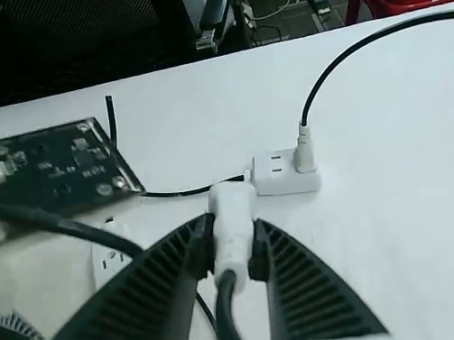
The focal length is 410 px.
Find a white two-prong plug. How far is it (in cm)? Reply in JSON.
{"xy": [282, 172], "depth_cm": 29.0}
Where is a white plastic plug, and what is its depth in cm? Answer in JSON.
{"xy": [231, 199], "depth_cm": 13.9}
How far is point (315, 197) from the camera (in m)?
0.293
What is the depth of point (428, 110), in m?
0.322
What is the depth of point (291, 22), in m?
1.394
